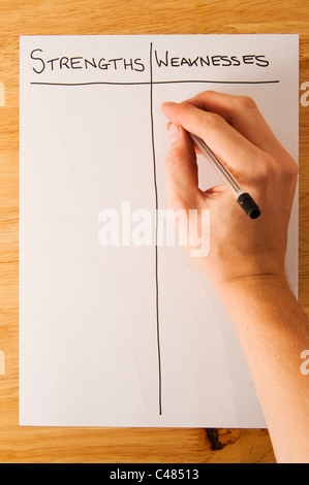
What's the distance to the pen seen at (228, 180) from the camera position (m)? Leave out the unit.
0.398
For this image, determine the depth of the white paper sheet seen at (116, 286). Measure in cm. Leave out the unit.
44.9
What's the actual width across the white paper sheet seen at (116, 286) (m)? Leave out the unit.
0.218
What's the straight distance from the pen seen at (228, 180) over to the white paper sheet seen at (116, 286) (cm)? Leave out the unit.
12.5
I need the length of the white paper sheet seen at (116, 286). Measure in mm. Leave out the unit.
307
